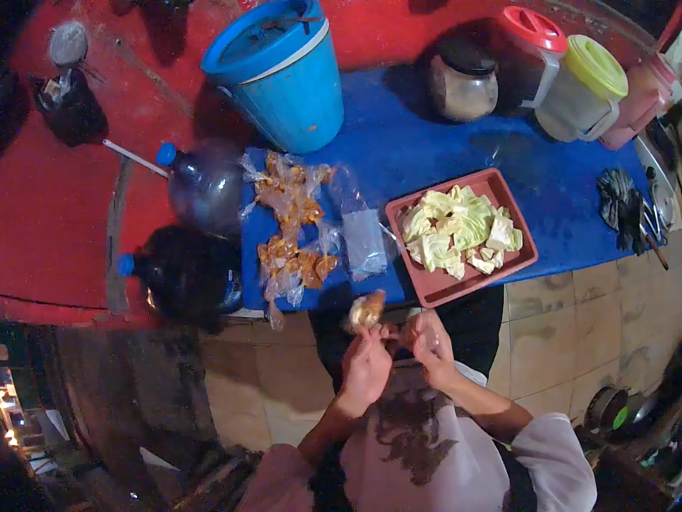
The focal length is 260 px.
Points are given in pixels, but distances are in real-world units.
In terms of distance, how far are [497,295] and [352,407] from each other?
17.48 inches

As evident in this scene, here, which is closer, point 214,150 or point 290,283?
point 290,283

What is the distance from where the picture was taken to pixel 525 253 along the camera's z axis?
417 millimetres

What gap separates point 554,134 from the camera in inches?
16.57

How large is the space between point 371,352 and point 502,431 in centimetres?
28.7

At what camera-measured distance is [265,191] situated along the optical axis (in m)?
0.533

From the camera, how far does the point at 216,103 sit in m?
0.652

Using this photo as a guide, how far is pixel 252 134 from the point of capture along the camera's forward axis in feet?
2.037

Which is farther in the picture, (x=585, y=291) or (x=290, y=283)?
(x=585, y=291)

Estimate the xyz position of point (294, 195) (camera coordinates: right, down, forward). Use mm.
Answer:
(-94, -120, 511)

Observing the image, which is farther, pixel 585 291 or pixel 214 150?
pixel 585 291

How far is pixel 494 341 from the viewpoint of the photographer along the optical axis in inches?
21.50

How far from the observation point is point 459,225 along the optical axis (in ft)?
1.436

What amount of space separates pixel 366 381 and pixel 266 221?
37.1cm

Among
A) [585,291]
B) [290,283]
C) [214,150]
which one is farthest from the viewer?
[585,291]

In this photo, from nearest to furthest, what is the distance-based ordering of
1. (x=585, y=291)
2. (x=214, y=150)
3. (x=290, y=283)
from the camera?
1. (x=290, y=283)
2. (x=214, y=150)
3. (x=585, y=291)

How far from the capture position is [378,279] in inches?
18.84

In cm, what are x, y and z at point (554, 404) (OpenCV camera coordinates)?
(106.4, 78.3, 84.2)

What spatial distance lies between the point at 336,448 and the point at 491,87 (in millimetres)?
681

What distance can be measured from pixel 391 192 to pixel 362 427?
42.3 cm

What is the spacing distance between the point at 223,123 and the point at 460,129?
659 millimetres

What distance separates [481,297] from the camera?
1.861 feet

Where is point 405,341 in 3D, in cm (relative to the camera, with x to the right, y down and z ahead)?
(8.6, 11.7, 33.9)
